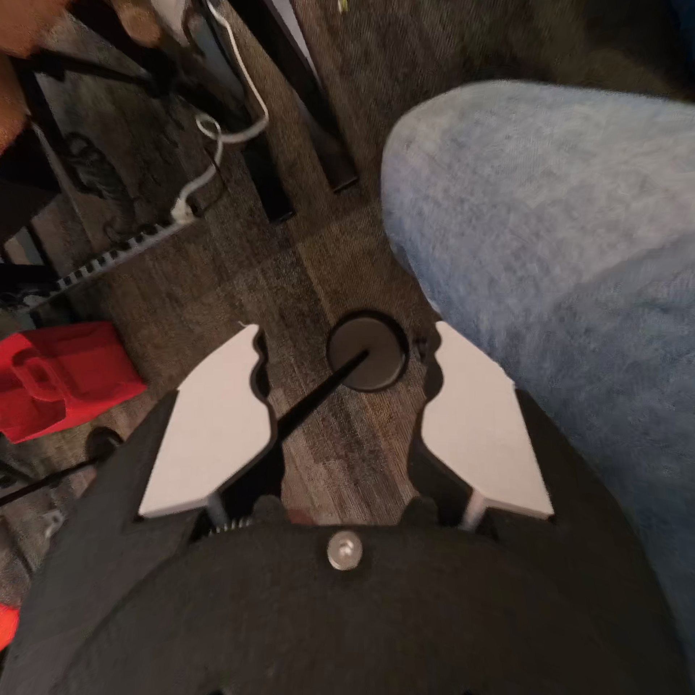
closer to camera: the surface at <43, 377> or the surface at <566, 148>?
surface at <566, 148>
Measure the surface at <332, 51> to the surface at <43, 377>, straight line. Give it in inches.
50
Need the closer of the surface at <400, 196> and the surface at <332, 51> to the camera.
surface at <400, 196>
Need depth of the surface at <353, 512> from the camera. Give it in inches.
39
